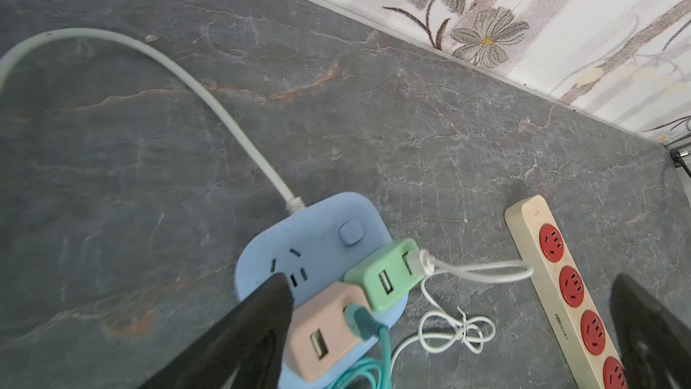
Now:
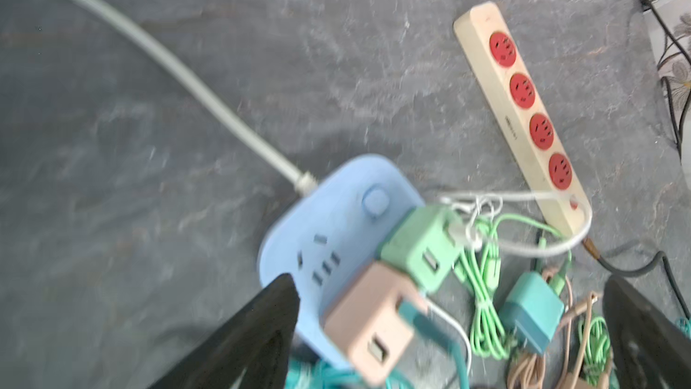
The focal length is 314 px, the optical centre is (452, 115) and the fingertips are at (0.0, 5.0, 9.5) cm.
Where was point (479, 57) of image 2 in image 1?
[529, 249]
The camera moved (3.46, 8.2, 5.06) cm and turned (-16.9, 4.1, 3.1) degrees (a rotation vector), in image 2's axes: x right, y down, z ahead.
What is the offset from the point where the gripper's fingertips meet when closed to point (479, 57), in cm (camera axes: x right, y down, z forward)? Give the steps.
In image 1: (529, 249)
Lens distortion: small, but non-square pixels can throw off triangulation
Depth ≈ 31.4 cm
Right of the camera ≈ 2.7 cm
Down from the camera ≈ -5.5 cm
From the fingertips = (right, down, depth) − fingertips = (2.7, -5.5, 31.4) − (0.0, 5.0, 9.5) = (2.7, -10.5, 21.9) cm
Would the fingertips close on that exact spot? no
